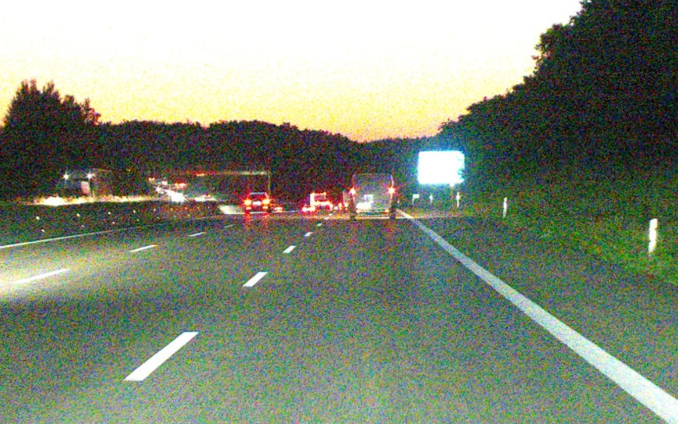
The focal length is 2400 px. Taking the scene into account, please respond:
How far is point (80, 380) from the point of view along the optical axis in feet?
61.2

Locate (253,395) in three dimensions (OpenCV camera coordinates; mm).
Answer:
(-622, 1325, 17452)

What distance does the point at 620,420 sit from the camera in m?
16.0

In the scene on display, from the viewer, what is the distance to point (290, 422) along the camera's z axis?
15.5 meters

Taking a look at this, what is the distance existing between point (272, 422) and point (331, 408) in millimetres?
1184

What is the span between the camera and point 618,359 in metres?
21.6

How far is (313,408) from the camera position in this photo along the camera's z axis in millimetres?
16640

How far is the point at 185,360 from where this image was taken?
20.7 meters

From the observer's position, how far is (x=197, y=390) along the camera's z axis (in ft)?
58.9

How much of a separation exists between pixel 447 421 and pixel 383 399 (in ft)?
5.66

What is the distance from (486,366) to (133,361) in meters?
3.01

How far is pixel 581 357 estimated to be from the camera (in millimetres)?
21816

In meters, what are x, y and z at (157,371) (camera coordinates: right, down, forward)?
(-1.48, 1.29, 19.50)

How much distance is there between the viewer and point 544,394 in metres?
17.8

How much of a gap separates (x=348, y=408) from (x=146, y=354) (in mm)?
5264

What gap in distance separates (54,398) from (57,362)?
3386mm

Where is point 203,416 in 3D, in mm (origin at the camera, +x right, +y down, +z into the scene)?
(-901, 1348, 15923)
